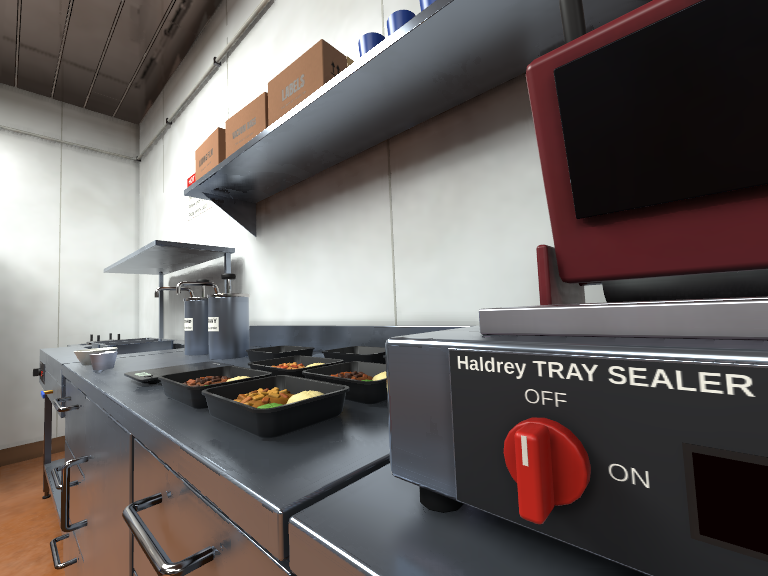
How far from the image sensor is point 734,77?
0.994 feet

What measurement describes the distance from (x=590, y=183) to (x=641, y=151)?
0.173 ft

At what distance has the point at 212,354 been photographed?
48.09 inches

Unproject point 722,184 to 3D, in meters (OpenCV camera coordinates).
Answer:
(0.321, -0.098, 0.327)

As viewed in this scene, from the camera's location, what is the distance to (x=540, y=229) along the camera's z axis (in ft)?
2.662

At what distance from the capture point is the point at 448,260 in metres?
0.979

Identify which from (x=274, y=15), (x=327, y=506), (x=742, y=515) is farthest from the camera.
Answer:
(x=274, y=15)

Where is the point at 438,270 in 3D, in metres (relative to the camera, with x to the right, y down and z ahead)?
(0.158, -0.051, 1.001)

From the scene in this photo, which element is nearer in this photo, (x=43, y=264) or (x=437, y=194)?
(x=437, y=194)

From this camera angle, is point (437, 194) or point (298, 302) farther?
point (298, 302)

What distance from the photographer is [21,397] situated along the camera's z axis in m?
2.633

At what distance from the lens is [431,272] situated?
1.017 meters

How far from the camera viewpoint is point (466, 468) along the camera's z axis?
22.1cm

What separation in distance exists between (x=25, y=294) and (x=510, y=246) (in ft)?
11.854

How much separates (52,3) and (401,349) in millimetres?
3151

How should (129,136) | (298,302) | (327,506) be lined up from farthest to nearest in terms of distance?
1. (129,136)
2. (298,302)
3. (327,506)

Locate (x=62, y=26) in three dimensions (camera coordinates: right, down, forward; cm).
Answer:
(-204.3, -166.2, 219.0)

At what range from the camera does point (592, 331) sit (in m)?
0.214

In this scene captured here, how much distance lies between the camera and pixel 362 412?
1.692 ft

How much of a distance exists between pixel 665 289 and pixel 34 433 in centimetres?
395.7

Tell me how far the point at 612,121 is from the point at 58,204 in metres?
3.902

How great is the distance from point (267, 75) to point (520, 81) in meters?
1.346

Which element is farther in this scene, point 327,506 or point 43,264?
point 43,264
